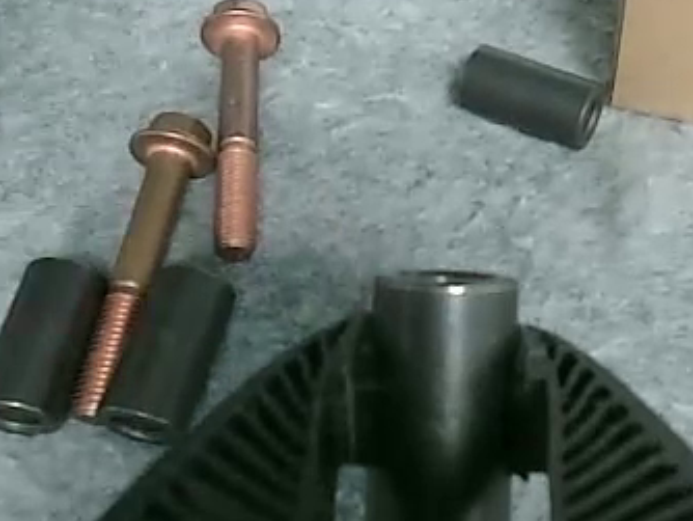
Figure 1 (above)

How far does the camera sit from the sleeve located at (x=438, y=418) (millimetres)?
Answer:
110 mm
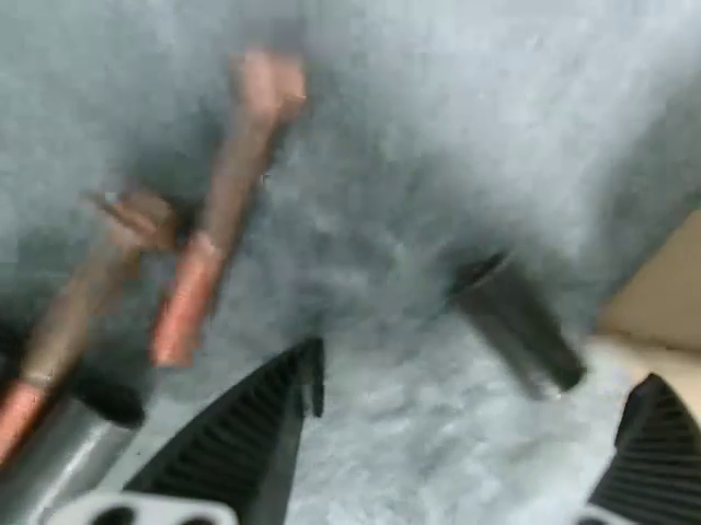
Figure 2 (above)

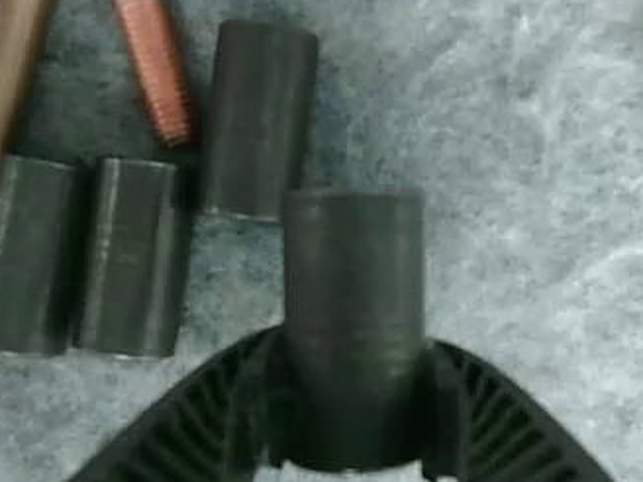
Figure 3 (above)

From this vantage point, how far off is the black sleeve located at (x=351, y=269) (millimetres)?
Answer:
114 mm
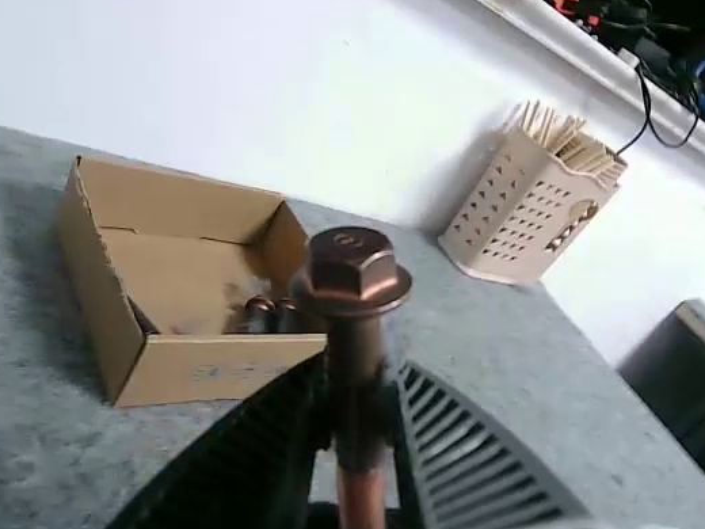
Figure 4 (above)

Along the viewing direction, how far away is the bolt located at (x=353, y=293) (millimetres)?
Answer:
106 mm
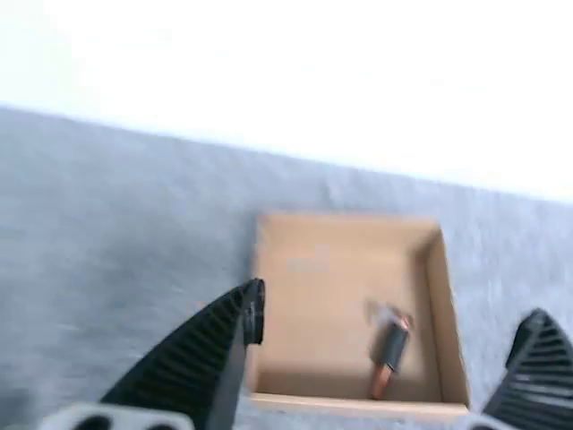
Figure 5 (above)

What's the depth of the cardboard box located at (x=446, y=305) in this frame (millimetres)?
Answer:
333 mm
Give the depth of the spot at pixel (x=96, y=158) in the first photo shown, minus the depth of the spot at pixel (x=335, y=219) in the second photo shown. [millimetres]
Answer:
126 mm
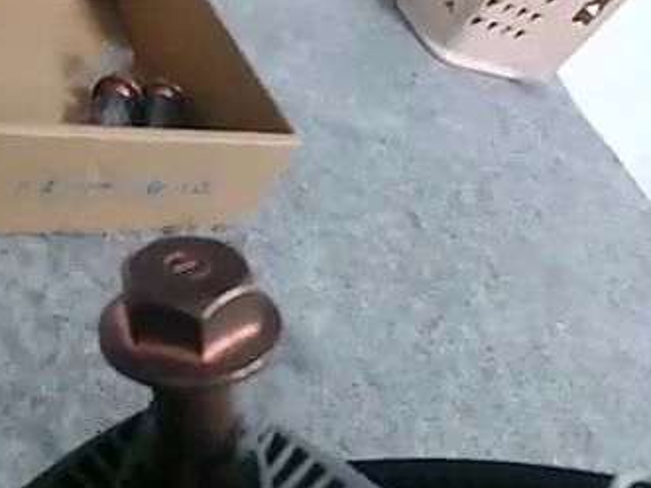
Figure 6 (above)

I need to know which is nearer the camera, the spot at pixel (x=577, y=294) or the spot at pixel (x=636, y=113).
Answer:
the spot at pixel (x=577, y=294)
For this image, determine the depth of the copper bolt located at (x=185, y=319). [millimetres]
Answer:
97 mm
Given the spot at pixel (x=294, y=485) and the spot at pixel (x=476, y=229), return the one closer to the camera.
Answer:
the spot at pixel (x=294, y=485)
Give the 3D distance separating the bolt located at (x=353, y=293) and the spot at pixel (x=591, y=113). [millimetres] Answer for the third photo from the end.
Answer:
625 mm
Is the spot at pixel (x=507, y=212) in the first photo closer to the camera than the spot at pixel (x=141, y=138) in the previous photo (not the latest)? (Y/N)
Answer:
Y
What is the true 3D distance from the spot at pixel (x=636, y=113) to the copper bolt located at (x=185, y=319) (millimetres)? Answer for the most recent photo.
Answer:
867 mm
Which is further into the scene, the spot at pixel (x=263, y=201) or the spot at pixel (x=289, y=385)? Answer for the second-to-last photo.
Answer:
the spot at pixel (x=263, y=201)
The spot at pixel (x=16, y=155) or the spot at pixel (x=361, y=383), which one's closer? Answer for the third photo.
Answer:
the spot at pixel (x=361, y=383)
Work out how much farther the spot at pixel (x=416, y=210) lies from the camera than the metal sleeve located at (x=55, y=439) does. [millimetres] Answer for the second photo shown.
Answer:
23 mm
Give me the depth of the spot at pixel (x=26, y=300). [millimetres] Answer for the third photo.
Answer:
156 mm
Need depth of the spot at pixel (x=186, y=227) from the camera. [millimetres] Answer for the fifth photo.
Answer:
417 mm
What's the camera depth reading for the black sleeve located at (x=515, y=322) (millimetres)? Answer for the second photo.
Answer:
116 mm
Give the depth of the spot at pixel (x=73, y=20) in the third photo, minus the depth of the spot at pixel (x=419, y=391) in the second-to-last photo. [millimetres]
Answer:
-163 mm
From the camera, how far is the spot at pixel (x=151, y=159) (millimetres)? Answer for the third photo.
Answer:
166 mm
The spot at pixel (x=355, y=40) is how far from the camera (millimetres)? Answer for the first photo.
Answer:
260 mm
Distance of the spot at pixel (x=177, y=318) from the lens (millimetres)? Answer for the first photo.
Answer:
206 mm
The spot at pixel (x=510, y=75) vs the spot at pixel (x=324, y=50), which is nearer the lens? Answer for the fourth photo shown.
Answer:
the spot at pixel (x=324, y=50)
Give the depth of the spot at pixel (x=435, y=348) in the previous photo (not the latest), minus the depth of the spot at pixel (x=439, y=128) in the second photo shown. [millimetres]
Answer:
223 mm
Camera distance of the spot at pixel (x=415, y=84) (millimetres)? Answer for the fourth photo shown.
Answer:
558 mm
